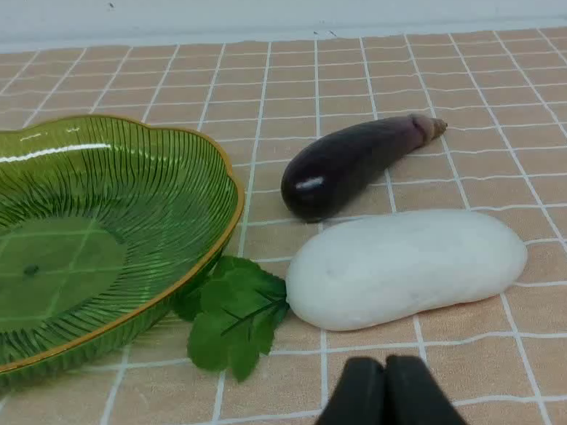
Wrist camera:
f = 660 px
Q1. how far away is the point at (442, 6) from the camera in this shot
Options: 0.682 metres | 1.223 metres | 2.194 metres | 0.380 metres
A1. 0.682 metres

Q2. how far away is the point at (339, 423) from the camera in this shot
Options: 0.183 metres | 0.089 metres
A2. 0.089 metres

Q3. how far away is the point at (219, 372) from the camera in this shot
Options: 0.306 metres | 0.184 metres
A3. 0.306 metres

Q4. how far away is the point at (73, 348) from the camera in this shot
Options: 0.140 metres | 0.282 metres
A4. 0.282 metres

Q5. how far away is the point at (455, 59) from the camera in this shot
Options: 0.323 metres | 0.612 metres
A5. 0.612 metres

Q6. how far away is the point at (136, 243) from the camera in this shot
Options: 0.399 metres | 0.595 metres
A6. 0.399 metres

